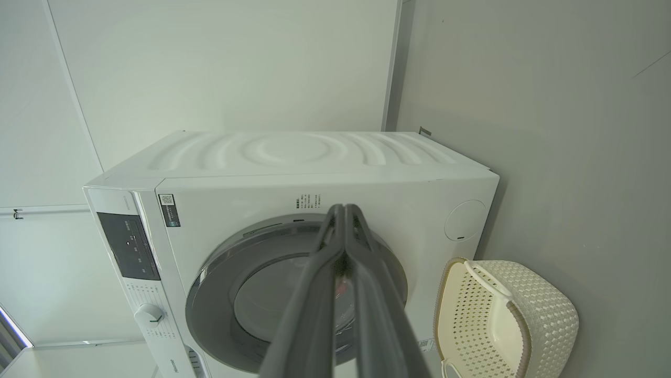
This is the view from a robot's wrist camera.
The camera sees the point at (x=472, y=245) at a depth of fifty-four centimetres.
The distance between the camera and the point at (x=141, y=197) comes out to thirty-nine centimetres.
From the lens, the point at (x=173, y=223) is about forty-one centimetres away.
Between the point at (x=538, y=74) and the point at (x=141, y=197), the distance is sixty-seven centimetres.
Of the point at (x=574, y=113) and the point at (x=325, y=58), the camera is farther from the point at (x=325, y=58).
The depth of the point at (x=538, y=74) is forty-two centimetres.
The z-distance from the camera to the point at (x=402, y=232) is fifty-one centimetres.
